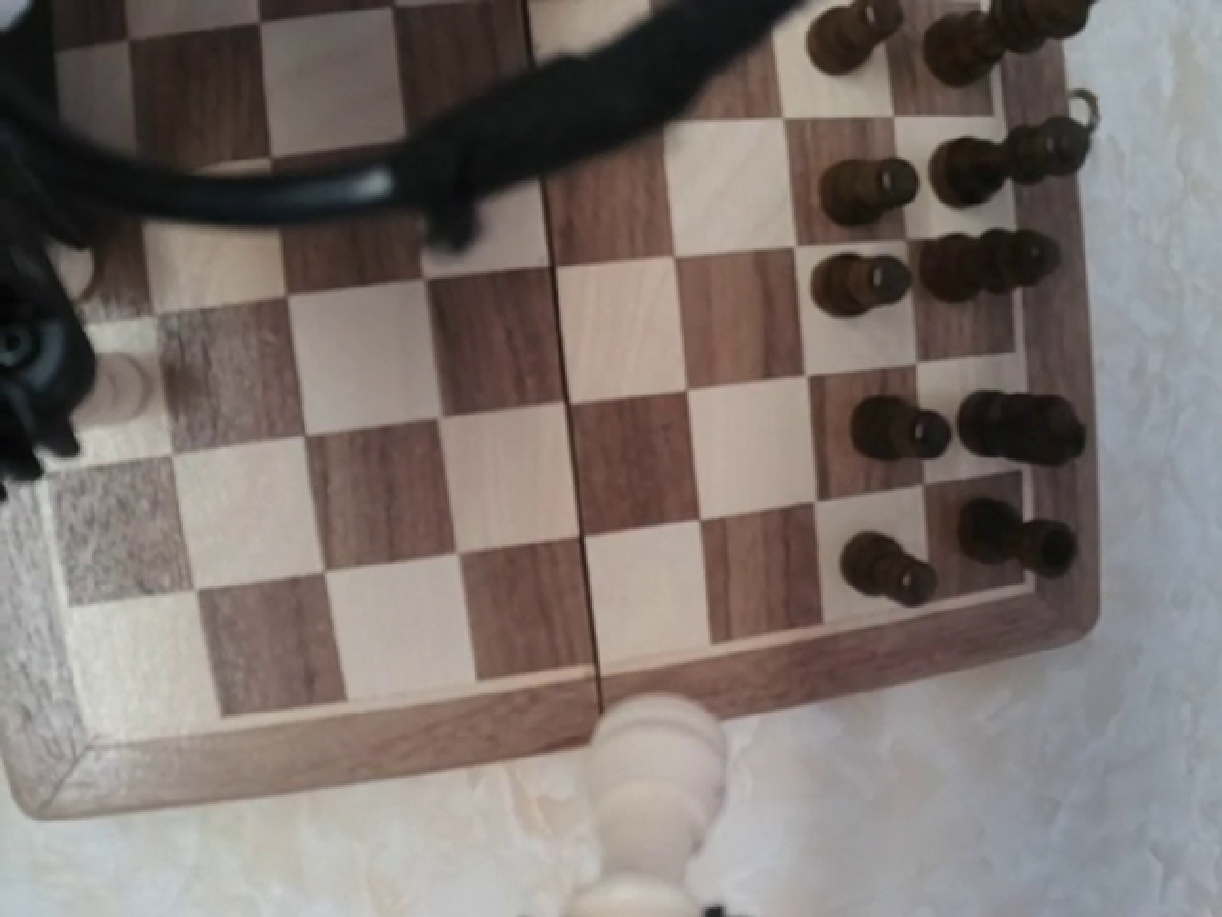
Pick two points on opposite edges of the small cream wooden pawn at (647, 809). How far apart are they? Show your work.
Real size ≈ 1.4 cm
Edge pixels: (592, 802), (713, 819)
Apparent size = √((713 - 592)² + (819 - 802)²) = 122 px
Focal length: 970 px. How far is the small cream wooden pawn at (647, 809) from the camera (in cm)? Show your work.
Depth = focal length × real size / apparent size = 970 × 1.4 / 122 = 11.1 cm
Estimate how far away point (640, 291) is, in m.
0.22
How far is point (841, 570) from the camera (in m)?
0.24
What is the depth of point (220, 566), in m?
0.21
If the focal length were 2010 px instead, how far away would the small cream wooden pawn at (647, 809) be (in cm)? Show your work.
Depth = focal length × real size / apparent size = 2010 × 1.4 / 122 = 23.1 cm
